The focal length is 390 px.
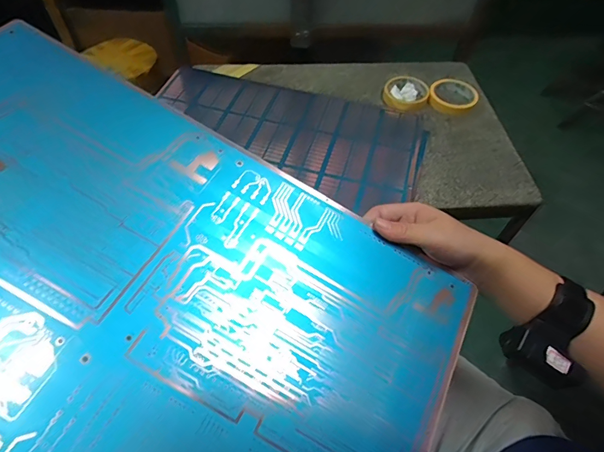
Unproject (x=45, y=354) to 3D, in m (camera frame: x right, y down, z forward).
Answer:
(-0.175, 0.088, 0.268)

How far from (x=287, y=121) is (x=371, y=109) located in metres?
0.163

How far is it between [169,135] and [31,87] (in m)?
0.125

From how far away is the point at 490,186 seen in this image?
65.9 centimetres

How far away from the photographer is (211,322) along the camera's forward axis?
0.302m

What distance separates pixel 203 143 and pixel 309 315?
184 mm

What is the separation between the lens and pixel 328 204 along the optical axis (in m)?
0.370

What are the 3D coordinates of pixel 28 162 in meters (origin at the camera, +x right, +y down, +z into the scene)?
(-0.223, -0.052, 0.322)

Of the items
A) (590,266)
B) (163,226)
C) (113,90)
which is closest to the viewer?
(163,226)

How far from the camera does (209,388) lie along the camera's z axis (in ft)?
0.930

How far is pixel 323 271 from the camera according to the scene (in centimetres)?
34.1

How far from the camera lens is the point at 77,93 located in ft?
1.162

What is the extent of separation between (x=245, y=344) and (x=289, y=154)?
17.21 inches

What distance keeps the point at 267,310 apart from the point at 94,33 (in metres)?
1.345

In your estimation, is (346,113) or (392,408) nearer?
(392,408)

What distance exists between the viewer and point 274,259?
334mm

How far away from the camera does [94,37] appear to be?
1.282m

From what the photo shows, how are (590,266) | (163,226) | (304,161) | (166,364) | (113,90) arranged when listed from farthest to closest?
(590,266)
(304,161)
(113,90)
(163,226)
(166,364)

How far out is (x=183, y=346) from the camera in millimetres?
290

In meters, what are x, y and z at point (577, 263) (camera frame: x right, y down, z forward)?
(0.920, 0.125, 1.300)

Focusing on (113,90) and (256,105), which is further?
(256,105)

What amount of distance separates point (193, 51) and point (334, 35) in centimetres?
41.5

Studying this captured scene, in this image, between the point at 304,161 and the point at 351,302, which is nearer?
the point at 351,302
